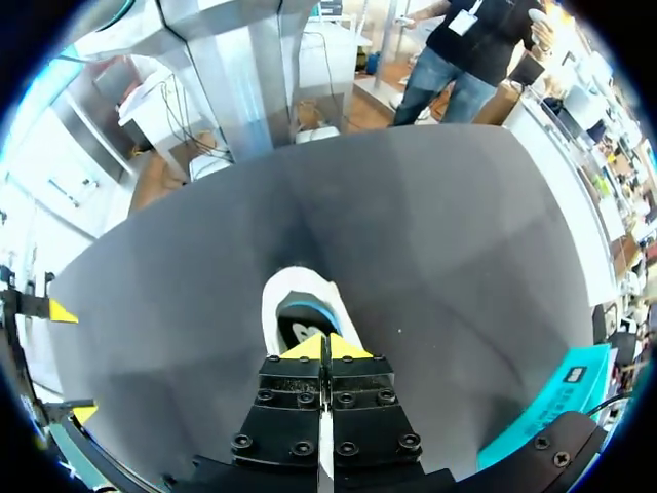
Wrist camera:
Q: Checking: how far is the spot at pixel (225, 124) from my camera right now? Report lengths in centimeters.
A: 54.6cm, roughly.
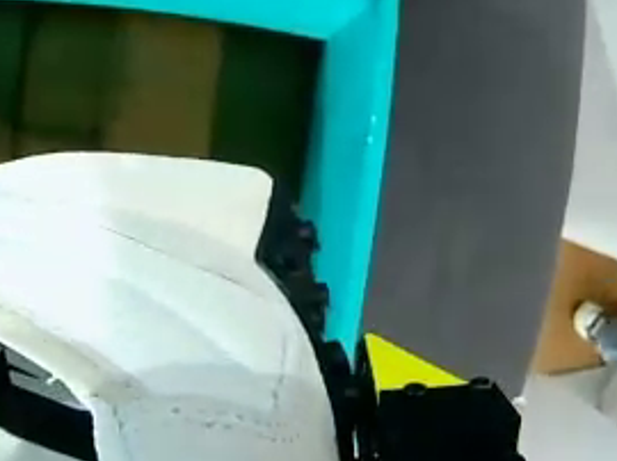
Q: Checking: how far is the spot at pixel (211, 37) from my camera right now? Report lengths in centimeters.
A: 30.2cm, roughly.
